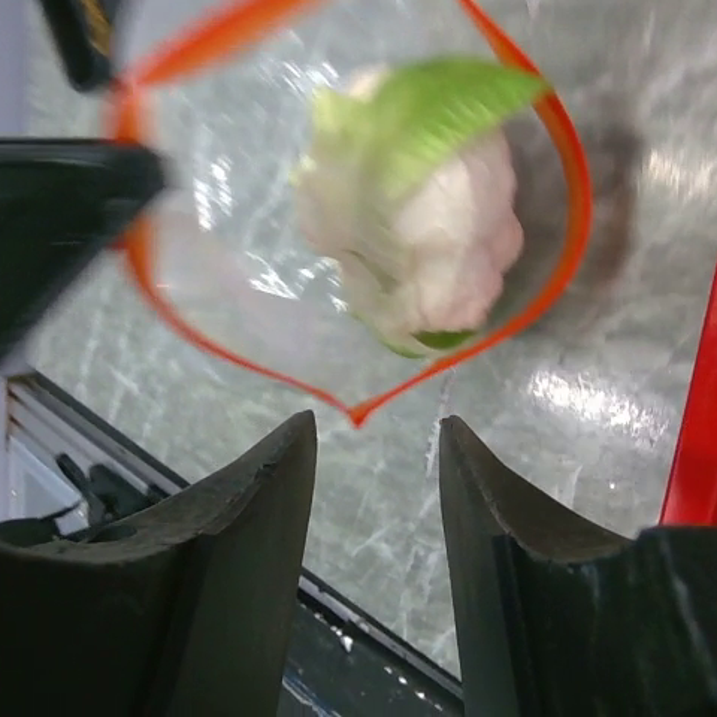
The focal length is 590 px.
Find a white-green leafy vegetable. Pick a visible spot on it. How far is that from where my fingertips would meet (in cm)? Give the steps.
Where the fingertips would meet: pixel (374, 428), depth: about 14.9 cm
White-green leafy vegetable: pixel (405, 178), depth: about 19.0 cm
Ahead = object depth - fingertip depth = 19.0 - 14.9 = 4.1 cm
Right of the fingertips: about 0.9 cm
Down from the fingertips: about -7.6 cm
Straight-line distance = sqrt(ahead^2 + right^2 + down^2) = sqrt(4.1^2 + 0.9^2 + (-7.6)^2) = 8.7 cm
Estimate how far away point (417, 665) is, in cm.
34.6
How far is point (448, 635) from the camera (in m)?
0.33
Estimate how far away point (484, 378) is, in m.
0.29
